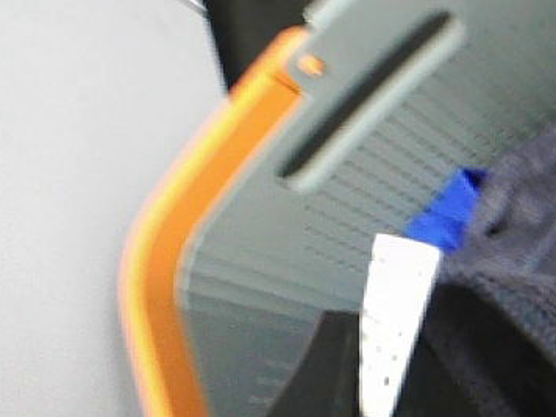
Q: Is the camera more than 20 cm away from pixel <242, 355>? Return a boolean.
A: True
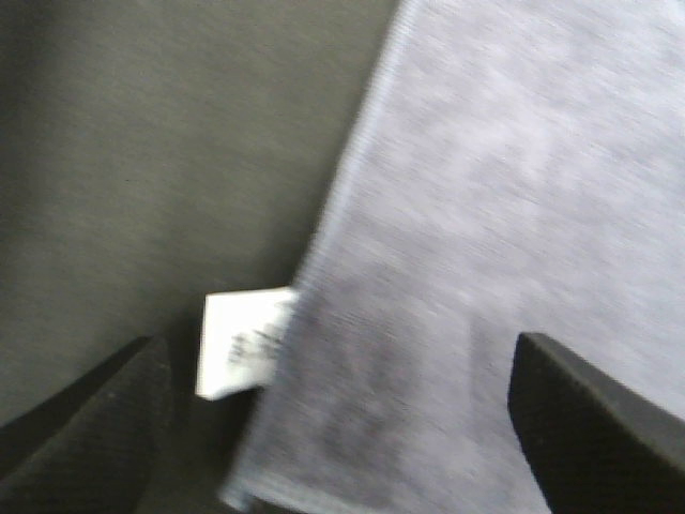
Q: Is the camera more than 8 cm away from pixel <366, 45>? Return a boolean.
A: True
